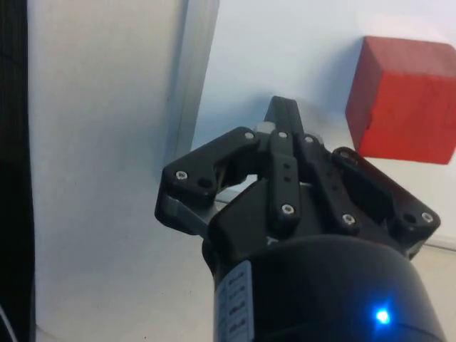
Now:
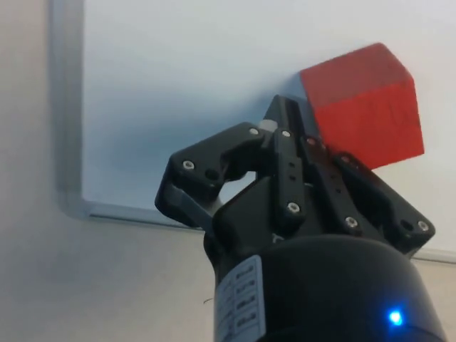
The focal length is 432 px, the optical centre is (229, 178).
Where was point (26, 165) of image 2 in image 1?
[135, 140]
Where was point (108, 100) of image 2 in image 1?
[230, 78]
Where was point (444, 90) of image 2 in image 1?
out of view
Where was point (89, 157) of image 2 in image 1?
[199, 135]
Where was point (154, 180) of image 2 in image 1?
hidden
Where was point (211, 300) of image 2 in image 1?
hidden
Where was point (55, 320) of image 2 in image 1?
[134, 298]
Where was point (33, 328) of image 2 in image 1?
[111, 304]
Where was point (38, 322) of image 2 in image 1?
[117, 298]
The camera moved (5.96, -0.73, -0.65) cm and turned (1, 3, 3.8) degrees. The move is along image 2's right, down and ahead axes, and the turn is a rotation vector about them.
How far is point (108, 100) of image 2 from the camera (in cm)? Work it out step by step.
Same point in image 1: (230, 78)
Lens distortion: small
With the camera's turn undone = (230, 78) rotated by (-1, -3, -3.8) degrees = (201, 87)
Shift in x = 201 − 108 = 93 px
Pixels from centre = 201 − 229 = -28 px
Depth = (focal length × move right − pixels from centre × move ahead) / shift = (432 × 5.96 − (-28) × (-0.65)) / 93 = (2574.72 − 18.2) / 93 = 2556.52 / 93 = 27.5 cm
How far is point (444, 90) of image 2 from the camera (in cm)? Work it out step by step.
Same point in image 1: out of view, so can't triangulate
Estimated depth ≈ 28.0 cm
